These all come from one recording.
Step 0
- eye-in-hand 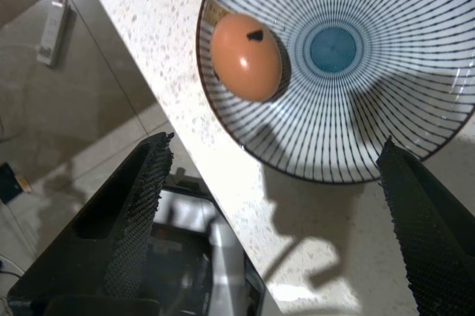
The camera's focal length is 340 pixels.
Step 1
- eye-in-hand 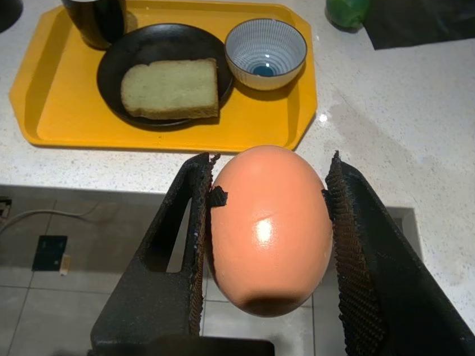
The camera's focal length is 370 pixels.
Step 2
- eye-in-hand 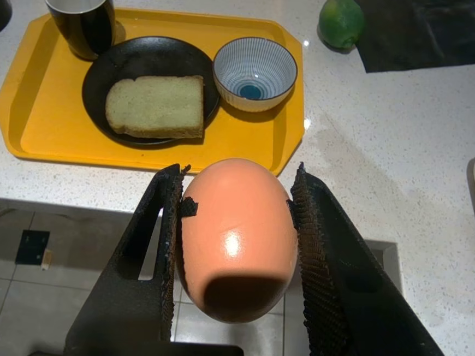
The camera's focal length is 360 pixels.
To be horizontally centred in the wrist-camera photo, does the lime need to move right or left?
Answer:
left
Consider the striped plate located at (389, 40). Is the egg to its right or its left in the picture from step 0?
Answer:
left
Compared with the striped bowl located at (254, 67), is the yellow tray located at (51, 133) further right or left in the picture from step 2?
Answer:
left
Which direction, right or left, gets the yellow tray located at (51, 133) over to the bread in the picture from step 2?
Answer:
right
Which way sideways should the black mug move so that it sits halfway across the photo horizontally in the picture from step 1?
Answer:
right
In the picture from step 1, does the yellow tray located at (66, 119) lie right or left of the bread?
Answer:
left
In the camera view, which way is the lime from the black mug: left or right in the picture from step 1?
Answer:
right
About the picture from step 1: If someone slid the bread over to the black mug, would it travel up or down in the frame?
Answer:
up
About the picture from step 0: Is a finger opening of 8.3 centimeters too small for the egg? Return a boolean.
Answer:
false
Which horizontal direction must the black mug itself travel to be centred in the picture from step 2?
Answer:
right
